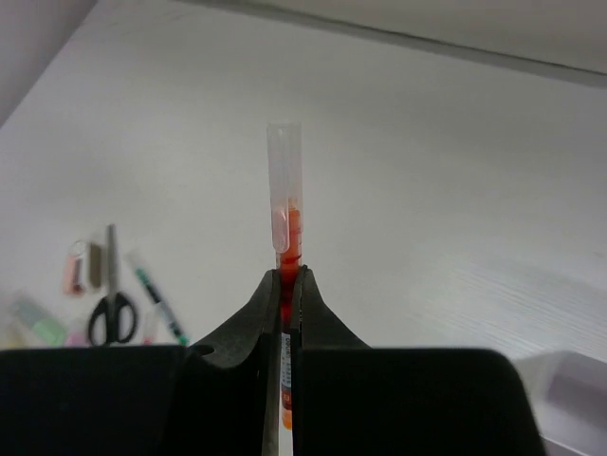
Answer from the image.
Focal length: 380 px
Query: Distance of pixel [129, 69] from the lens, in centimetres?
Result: 57.5 cm.
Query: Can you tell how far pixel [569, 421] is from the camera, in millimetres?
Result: 207 mm.
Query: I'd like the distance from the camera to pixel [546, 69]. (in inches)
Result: 15.5 in.
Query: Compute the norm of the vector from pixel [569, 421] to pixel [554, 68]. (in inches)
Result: 13.9 in.
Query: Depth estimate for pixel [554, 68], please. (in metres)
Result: 0.393 m.
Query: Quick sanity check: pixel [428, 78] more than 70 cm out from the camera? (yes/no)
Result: No.
